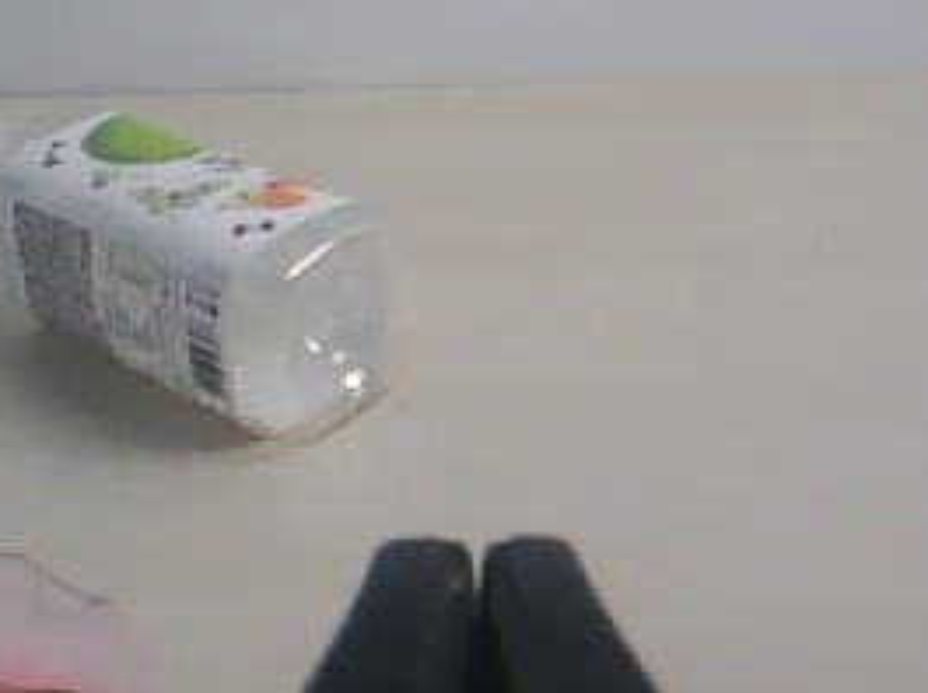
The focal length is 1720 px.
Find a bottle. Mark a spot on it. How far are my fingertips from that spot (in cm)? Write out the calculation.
Where the fingertips would meet: at (458, 645), depth ≈ 12.0 cm
Bottle: at (204, 267), depth ≈ 46.4 cm
Ahead = object depth − fingertip depth = 46.4 − 12.0 = 34.4 cm
Right of the fingertips ≈ -7.0 cm
Down from the fingertips ≈ -1.0 cm
Straight-line distance = √(ahead² + right² + down²) = √(34.4² + (-7.0)² + (-1.0)²) = 35.1 cm
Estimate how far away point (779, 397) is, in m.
0.504
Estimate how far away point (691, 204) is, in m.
0.607
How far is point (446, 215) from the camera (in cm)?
61.1
